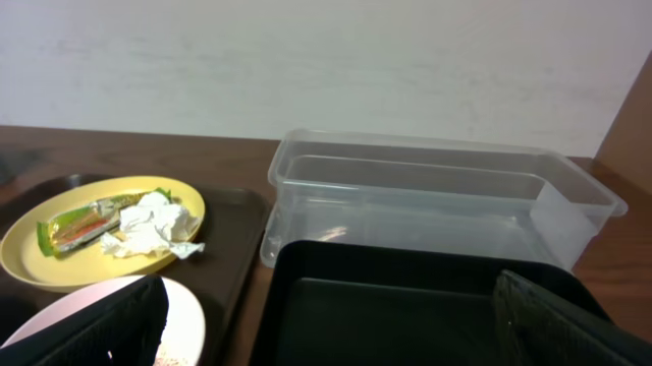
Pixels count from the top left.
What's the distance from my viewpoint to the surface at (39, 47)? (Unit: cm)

About 54.2 centimetres from the camera.

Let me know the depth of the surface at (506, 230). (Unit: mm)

370 millimetres.

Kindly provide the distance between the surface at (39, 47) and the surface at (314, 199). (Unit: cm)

My estimate is 57.2 centimetres.

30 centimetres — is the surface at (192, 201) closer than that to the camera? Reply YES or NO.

NO

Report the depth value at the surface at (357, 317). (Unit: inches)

Roughly 11.5 inches.

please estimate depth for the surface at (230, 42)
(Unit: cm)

It's 54.0 centimetres away.

